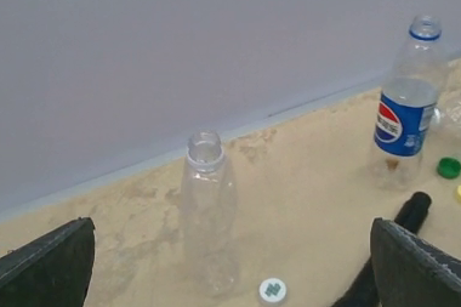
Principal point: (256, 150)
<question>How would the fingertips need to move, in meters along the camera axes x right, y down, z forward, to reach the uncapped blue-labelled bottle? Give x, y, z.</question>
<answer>(0.172, -0.074, 0.365)</answer>
